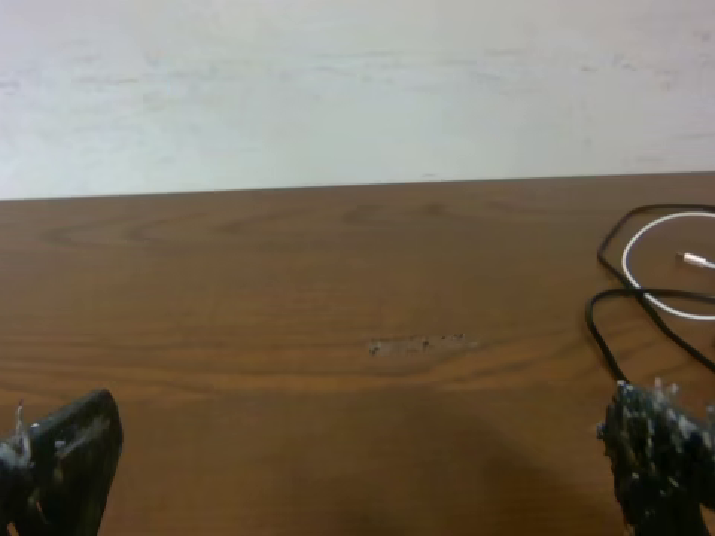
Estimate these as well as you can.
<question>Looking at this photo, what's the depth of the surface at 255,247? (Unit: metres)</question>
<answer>0.486m.</answer>
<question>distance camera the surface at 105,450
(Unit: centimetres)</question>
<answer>8.8cm.</answer>
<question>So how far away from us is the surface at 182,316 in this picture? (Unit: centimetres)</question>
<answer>39.5cm.</answer>
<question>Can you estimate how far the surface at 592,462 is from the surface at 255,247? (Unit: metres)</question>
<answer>0.343m.</answer>
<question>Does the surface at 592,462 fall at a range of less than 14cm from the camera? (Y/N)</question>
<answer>N.</answer>
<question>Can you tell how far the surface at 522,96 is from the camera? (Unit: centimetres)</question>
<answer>55.9cm.</answer>
